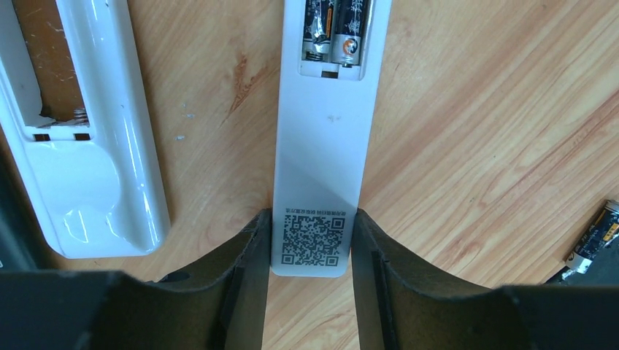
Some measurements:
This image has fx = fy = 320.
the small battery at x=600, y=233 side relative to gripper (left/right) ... right
